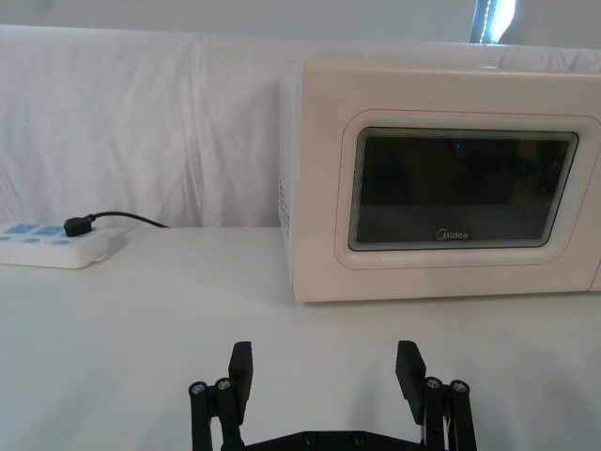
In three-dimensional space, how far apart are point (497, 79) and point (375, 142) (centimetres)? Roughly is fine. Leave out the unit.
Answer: 12
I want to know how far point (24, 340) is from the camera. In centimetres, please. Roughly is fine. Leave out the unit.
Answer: 35
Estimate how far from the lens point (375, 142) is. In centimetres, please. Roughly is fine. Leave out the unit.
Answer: 34
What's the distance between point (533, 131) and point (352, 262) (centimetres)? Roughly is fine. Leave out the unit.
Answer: 22
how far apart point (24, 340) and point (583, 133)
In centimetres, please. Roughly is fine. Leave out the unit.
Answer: 57
